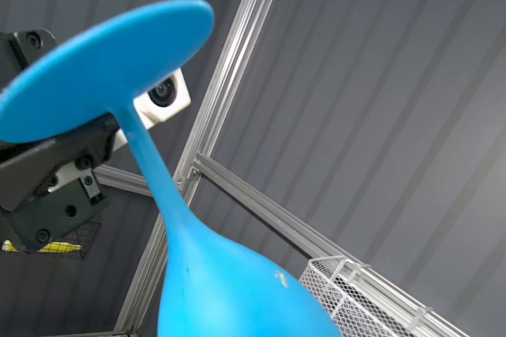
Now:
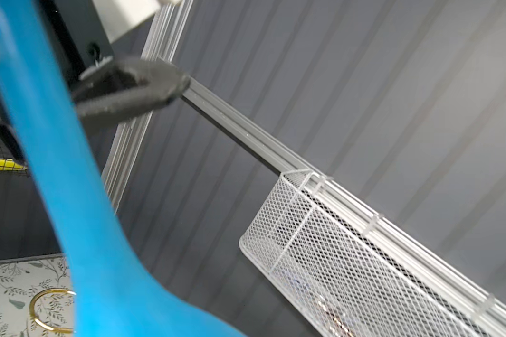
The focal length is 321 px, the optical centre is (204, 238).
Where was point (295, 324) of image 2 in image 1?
out of view
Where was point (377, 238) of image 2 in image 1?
[426, 334]
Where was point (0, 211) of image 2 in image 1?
[46, 289]
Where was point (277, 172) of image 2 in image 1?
[309, 258]
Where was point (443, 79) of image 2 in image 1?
[482, 166]
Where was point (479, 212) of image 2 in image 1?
out of view
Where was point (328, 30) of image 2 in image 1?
[355, 124]
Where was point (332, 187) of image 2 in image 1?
[370, 275]
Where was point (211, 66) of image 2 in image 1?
[245, 159]
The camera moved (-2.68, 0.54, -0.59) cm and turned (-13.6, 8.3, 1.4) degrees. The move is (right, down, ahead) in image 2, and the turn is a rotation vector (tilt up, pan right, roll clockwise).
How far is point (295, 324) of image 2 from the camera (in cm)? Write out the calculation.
In image 1: out of view, so can't triangulate
Estimated depth ≈ 52.8 cm
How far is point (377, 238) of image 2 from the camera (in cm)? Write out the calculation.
In image 1: (426, 334)
Lens distortion: small, but non-square pixels can throw off triangulation
Estimated depth ≈ 41.5 cm
